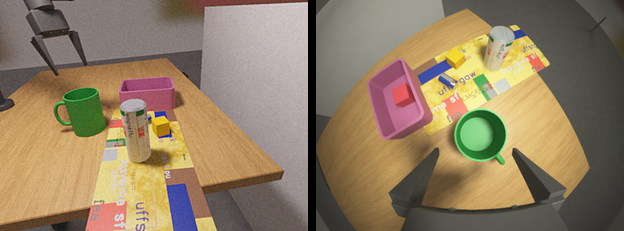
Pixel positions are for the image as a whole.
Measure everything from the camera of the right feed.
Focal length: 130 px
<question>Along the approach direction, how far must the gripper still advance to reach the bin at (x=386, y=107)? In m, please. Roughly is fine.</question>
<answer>0.18 m</answer>
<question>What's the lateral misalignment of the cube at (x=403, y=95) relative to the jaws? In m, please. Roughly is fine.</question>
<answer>0.17 m to the left</answer>
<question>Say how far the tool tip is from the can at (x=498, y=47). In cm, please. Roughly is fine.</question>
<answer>21 cm</answer>
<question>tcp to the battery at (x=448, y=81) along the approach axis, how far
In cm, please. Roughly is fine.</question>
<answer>18 cm</answer>
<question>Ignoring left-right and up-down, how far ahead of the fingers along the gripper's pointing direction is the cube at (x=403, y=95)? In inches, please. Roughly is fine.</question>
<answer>6 in</answer>
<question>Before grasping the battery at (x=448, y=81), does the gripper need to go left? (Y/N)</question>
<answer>Y</answer>
